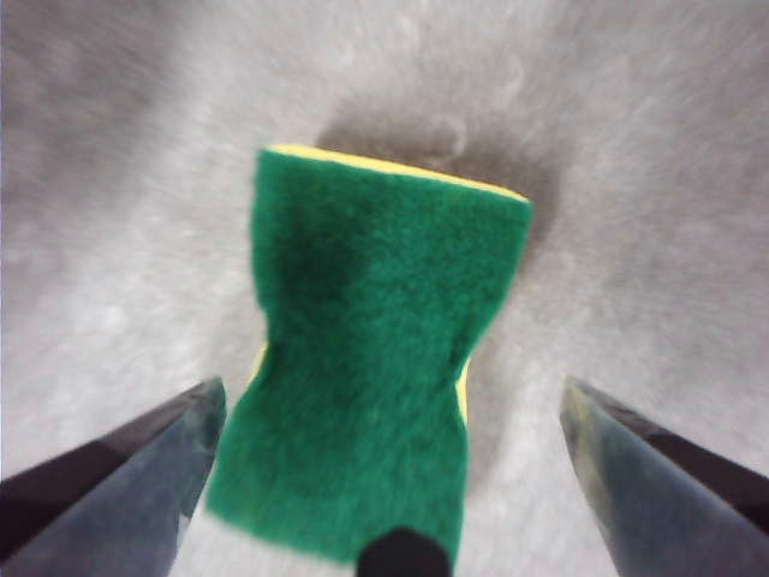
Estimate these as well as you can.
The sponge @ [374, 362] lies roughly 1 centimeter from the fingertips.
